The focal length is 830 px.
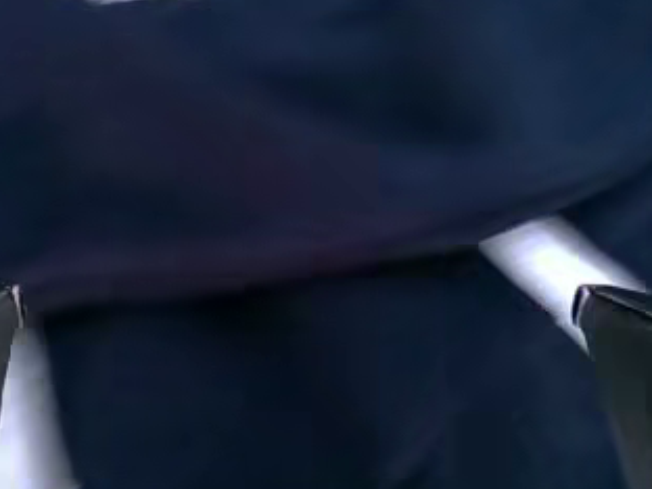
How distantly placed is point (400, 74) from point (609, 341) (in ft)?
0.27

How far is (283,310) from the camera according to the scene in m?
0.15

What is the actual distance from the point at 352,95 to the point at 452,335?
5.0 cm

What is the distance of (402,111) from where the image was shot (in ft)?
0.53

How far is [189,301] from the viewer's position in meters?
0.16

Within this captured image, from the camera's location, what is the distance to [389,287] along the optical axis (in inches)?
6.21

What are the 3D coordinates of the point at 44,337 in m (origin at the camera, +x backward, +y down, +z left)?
(-0.155, 0.018, 0.054)

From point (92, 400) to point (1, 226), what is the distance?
0.04m

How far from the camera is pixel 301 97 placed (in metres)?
0.16

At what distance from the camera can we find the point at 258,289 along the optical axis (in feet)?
0.51

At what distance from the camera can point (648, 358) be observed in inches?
3.55

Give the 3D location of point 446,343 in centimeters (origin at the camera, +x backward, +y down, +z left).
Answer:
(-15.8, 1.9, -2.2)

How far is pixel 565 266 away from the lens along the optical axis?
166mm

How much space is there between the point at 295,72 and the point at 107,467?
0.08 meters

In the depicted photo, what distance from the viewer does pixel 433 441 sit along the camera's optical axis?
150mm

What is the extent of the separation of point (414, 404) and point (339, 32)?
74 millimetres

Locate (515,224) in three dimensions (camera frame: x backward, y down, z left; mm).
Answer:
(-167, -4, -37)
